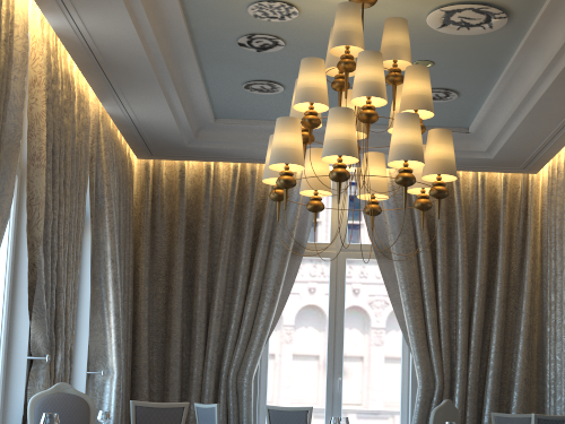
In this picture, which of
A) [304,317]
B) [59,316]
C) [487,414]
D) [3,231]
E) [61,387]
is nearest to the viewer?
[3,231]

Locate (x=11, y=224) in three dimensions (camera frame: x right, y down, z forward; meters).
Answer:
(-2.30, 0.11, 8.64)

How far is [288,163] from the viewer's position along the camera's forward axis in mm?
7008

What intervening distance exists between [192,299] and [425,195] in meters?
5.32

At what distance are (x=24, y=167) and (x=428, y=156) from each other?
3676 millimetres

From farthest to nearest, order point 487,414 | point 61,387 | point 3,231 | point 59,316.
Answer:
1. point 487,414
2. point 59,316
3. point 61,387
4. point 3,231

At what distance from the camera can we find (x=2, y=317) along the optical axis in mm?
8496

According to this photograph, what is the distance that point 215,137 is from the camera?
11724mm

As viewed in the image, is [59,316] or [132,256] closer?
[59,316]

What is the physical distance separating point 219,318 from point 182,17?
458cm

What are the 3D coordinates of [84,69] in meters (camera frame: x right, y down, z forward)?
(-1.79, -1.28, 9.24)

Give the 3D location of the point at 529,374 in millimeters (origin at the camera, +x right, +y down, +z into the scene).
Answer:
(2966, 1953, 11838)

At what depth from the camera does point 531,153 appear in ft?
37.4

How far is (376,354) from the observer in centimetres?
1879

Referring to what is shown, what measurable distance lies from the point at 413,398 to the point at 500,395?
41.5 inches

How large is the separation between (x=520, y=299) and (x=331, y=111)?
628 cm

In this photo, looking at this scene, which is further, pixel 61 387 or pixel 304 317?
pixel 304 317

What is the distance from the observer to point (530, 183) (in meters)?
12.4

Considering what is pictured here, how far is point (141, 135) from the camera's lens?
1138cm

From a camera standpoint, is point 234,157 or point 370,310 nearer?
point 234,157

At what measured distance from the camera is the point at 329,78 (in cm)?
997

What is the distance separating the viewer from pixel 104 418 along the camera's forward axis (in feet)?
30.8

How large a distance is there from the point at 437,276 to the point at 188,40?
476 centimetres
